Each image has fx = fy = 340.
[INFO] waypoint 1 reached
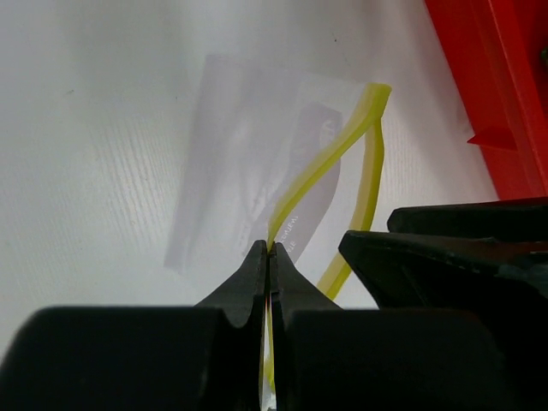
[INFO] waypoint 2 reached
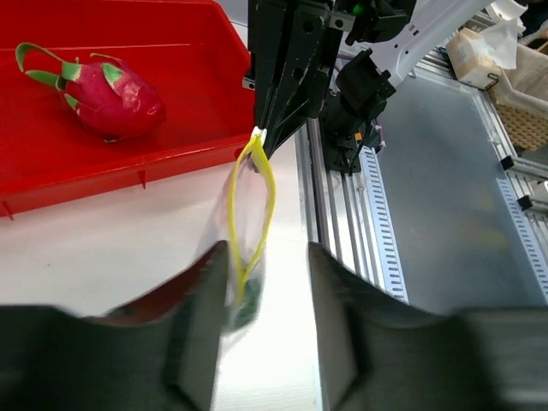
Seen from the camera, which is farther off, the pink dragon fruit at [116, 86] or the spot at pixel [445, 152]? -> the spot at pixel [445, 152]
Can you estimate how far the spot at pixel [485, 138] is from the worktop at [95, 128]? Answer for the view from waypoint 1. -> I get 292 millimeters.
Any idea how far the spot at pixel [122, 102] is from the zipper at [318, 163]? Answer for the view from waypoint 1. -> I'd say 150 millimeters.
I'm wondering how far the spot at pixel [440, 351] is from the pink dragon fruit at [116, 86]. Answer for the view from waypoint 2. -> Straight line: 437 millimeters.
